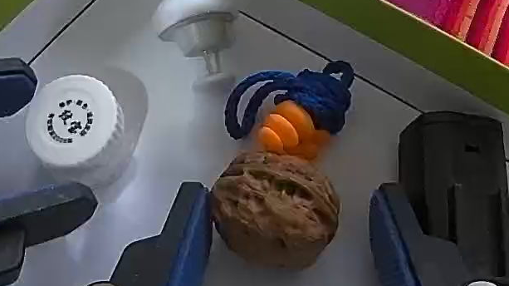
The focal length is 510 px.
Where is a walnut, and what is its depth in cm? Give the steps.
Pixel: (278, 210)
Edge pixels: (213, 200), (338, 221)
Apparent size = √((338 − 213)² + (221 − 200)²) = 127 px
Physical size ≈ 2.9 cm
Depth = focal length × physical size / apparent size = 510 × 2.9 / 127 = 11.6 cm
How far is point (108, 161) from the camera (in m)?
0.126
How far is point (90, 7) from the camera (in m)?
0.167
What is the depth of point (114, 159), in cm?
12.8
